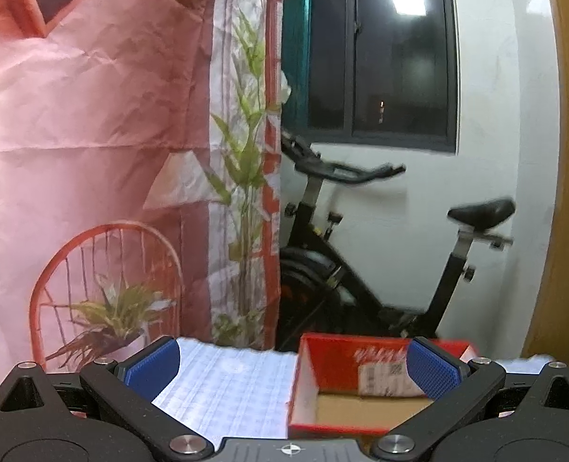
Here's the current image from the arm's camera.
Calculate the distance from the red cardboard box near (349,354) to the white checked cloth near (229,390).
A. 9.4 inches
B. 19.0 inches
A.

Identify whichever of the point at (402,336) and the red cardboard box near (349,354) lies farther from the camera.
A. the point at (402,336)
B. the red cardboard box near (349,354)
A.

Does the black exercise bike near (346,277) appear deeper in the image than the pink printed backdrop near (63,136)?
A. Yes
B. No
A.

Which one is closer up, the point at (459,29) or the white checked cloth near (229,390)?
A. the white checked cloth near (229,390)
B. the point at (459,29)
A.

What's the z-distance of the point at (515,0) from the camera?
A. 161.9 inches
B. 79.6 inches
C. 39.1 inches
C.

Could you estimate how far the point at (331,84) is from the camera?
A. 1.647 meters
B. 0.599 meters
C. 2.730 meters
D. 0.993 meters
A.

